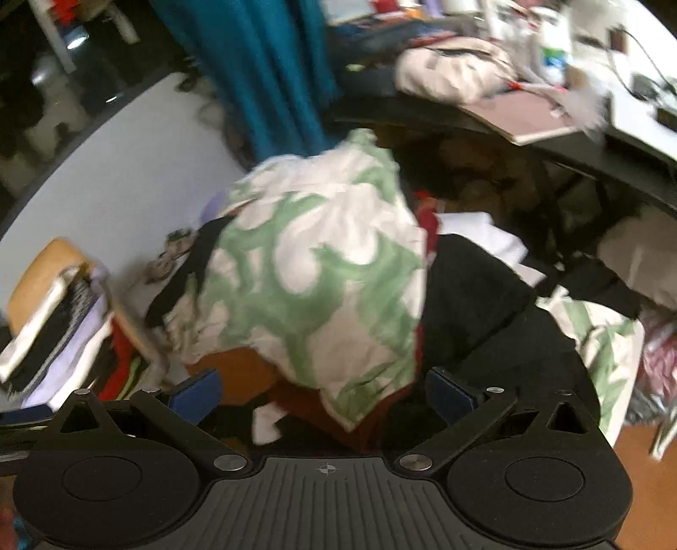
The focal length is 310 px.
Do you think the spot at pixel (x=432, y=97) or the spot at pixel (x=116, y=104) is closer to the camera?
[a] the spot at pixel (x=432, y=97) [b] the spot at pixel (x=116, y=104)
[a] the spot at pixel (x=432, y=97)
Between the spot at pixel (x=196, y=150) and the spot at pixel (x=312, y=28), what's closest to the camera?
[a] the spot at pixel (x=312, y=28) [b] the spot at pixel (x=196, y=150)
[a] the spot at pixel (x=312, y=28)
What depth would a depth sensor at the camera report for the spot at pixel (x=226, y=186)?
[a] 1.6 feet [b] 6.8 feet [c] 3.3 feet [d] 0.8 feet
[b] 6.8 feet
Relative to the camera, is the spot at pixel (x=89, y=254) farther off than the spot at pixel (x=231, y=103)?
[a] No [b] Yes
[b] Yes
